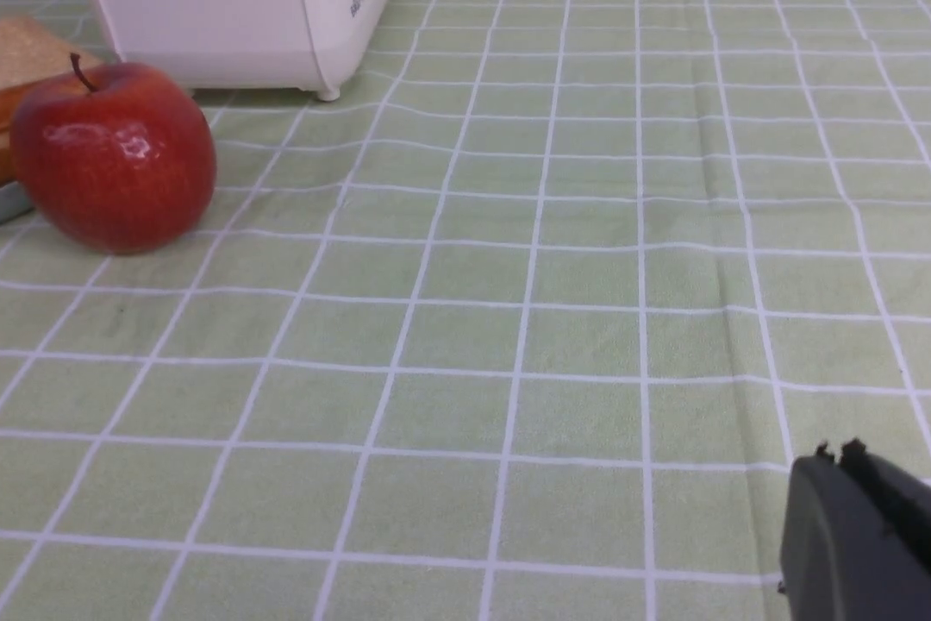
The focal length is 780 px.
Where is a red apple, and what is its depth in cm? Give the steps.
Pixel: (110, 134)
Opposite edges: (50, 221), (181, 89)
Apparent span = sqrt((181 - 50)**2 + (221 - 89)**2) = 186 px
Actual span ~ 7.6 cm
Depth = focal length * actual span / apparent span = 780 * 7.6 / 186 = 31.9 cm
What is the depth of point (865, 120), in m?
0.416
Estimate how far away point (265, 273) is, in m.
0.339
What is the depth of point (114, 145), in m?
0.308
